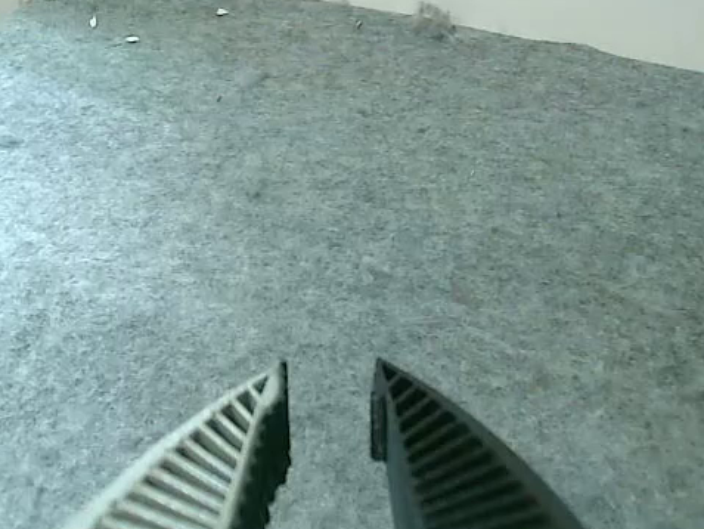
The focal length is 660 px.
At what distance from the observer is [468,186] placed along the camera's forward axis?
368 mm

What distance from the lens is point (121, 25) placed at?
20.69 inches

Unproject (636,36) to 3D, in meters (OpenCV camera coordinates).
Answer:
(0.194, -0.155, 0.454)

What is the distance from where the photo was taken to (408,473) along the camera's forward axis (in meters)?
0.100

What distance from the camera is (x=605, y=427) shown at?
0.258 metres

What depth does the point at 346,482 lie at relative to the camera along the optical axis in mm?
247

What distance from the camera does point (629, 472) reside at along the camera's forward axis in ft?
0.800

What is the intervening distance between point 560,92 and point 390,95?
0.365 feet

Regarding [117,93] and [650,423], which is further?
[117,93]

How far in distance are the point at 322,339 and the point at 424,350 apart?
4.6 centimetres

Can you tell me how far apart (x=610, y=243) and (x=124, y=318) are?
239 millimetres

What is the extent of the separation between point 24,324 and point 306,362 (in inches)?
5.33

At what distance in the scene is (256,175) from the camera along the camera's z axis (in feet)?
1.262

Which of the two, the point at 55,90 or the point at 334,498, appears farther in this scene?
the point at 55,90

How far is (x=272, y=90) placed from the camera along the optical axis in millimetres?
449

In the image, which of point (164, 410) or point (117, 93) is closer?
point (164, 410)

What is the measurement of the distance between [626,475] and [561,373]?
0.158 feet

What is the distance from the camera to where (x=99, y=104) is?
1.463 feet

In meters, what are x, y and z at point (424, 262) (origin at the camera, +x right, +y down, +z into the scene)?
(0.036, -0.001, 0.327)

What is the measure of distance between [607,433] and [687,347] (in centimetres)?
6.1

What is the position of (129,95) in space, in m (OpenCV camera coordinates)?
(-0.150, -0.114, 0.453)

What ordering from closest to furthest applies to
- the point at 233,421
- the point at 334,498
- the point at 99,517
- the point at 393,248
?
1. the point at 99,517
2. the point at 233,421
3. the point at 334,498
4. the point at 393,248

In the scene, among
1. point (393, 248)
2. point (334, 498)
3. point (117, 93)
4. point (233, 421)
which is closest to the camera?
point (233, 421)
